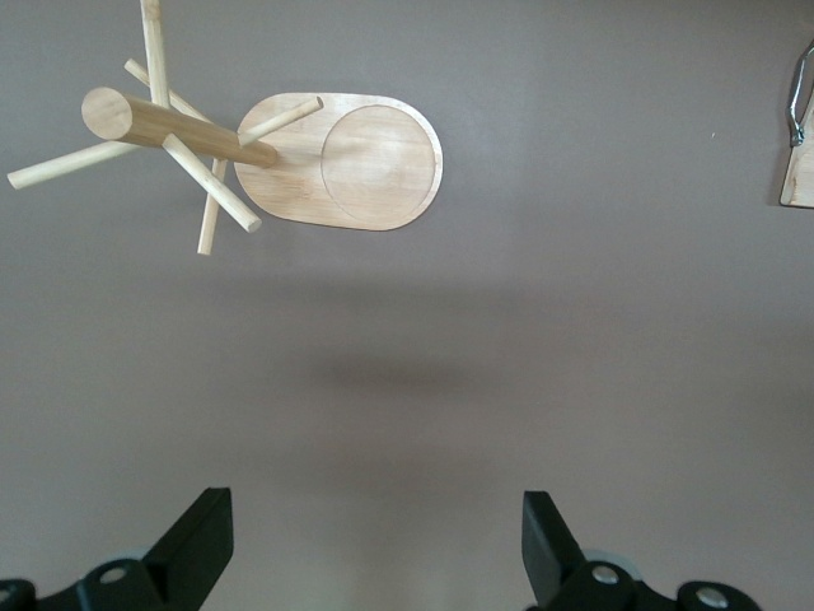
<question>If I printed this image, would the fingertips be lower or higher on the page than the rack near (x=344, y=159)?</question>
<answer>In the image, the fingertips appear lower than the rack near (x=344, y=159).</answer>
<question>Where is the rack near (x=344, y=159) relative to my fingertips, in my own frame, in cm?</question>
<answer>It's 6 cm left, 19 cm up and 36 cm forward.</answer>
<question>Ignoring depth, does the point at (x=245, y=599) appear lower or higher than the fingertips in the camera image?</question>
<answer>The point at (x=245, y=599) is lower in the camera image.</answer>
